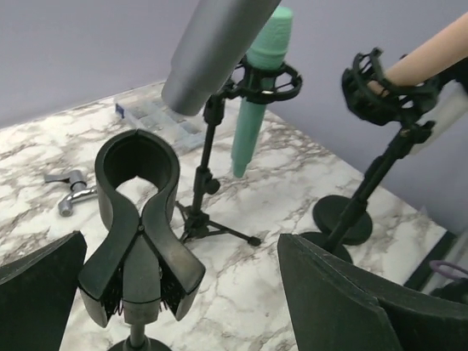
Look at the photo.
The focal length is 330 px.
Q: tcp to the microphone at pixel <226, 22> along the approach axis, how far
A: 73 millimetres
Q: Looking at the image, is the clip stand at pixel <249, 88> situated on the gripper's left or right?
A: right
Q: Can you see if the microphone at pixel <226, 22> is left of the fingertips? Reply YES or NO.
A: NO
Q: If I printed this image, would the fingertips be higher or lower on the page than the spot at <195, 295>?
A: higher
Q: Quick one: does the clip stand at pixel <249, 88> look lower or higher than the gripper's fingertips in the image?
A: higher
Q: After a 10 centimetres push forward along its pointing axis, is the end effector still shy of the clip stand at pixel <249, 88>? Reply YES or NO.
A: YES
